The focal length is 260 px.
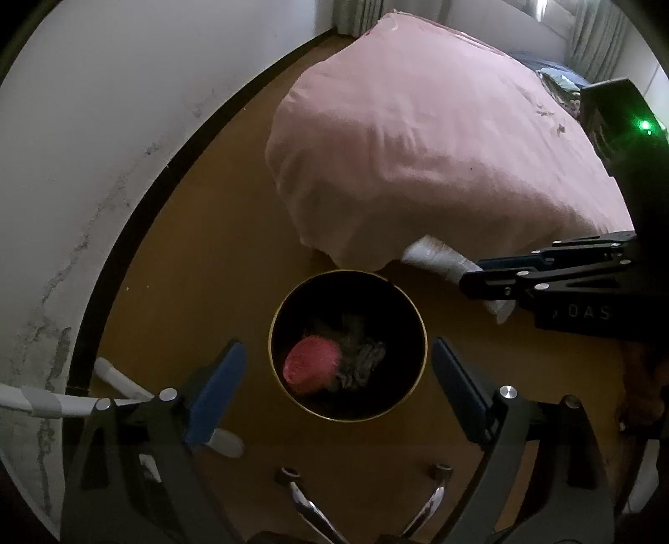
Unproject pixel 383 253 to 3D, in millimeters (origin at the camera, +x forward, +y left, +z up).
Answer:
(473, -90, 34)

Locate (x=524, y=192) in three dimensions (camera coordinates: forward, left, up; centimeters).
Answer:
(32.7, -31.6, 13.2)

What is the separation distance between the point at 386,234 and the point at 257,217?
0.482 m

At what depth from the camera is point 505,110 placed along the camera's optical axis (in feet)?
1.588

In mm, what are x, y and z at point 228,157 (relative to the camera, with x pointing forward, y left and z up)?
(884, 422, 449)

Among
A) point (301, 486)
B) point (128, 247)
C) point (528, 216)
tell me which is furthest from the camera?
point (128, 247)

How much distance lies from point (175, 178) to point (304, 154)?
2.422 feet

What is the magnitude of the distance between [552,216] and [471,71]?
646mm

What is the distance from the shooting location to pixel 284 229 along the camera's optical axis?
2.444 ft

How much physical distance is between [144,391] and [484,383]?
77.9cm

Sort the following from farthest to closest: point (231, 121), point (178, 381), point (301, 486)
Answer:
point (231, 121)
point (178, 381)
point (301, 486)

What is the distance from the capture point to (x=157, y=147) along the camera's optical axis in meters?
0.658

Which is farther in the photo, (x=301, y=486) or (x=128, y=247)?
(x=128, y=247)

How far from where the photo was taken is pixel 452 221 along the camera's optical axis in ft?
1.197

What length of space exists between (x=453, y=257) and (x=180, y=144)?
3.338 feet

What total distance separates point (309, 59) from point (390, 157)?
5.502ft

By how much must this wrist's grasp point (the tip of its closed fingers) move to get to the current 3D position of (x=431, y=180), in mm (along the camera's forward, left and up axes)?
(209, -141, 166)

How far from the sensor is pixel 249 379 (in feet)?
1.872

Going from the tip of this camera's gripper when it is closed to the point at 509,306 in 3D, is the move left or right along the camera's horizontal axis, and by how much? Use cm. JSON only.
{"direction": "right", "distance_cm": 12.3}

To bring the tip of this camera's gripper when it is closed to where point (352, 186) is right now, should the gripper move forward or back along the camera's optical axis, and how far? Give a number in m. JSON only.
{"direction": "forward", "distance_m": 0.246}

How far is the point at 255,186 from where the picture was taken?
0.817m

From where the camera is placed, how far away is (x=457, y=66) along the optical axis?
57.4 cm

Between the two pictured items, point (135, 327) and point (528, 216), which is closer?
point (528, 216)

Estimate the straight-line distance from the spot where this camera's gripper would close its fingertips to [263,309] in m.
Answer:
0.550

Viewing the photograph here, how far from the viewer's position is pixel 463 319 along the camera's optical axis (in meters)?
0.619

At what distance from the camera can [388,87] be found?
414 millimetres
